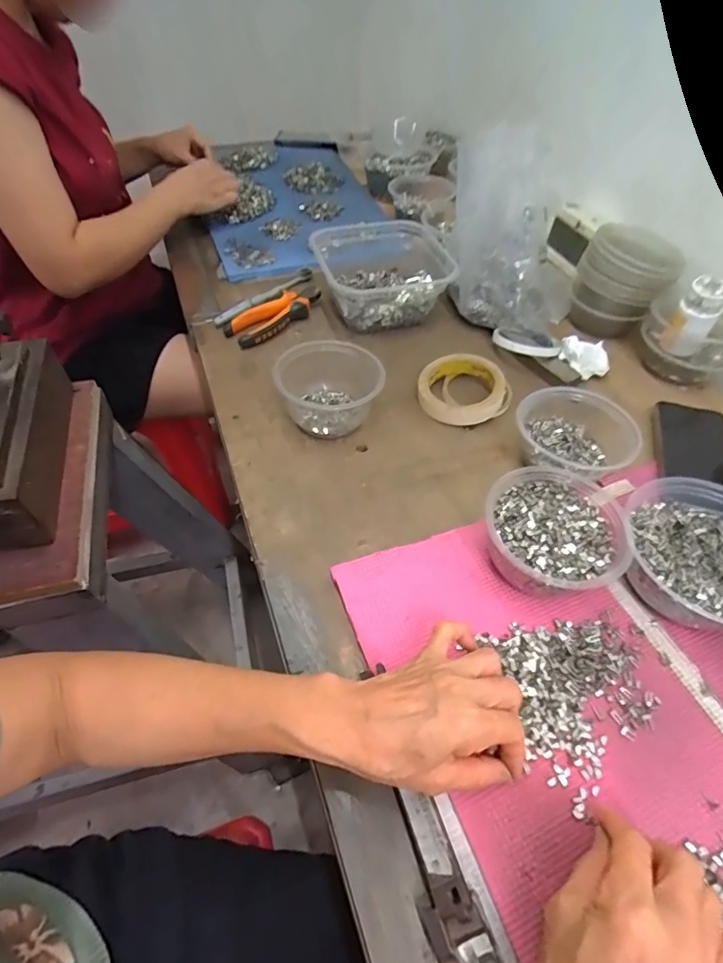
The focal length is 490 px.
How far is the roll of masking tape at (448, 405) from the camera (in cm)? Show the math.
Opposite edges: (417, 392), (512, 393)
True span parallel to the image plane ≈ 11.2 cm
Apparent span = √((512 − 417)² + (393 − 392)²) = 95 px
Distance from the camera = focal length × true span / apparent span = 490 × 11.2 / 95 = 57.8 cm
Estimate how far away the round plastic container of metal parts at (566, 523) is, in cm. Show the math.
Opposite edges: (486, 531), (626, 531)
True span parallel to the image plane ≈ 12.1 cm
Apparent span = 626 − 486 = 140 px
Distance from the camera = focal length × true span / apparent span = 490 × 12.1 / 140 = 42.4 cm
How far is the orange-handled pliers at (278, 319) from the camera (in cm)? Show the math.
Opposite edges: (226, 337), (320, 291)
True span parallel to the image plane ≈ 14.3 cm
Apparent span = √((320 − 226)² + (337 − 291)²) = 105 px
Distance from the camera = focal length × true span / apparent span = 490 × 14.3 / 105 = 66.7 cm
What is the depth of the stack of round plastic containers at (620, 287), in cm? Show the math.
Opposite edges: (650, 232), (590, 335)
True span parallel to the image plane ≈ 15.8 cm
Apparent span = √((650 − 590)² + (335 − 232)²) = 119 px
Distance from the camera = focal length × true span / apparent span = 490 × 15.8 / 119 = 65.1 cm
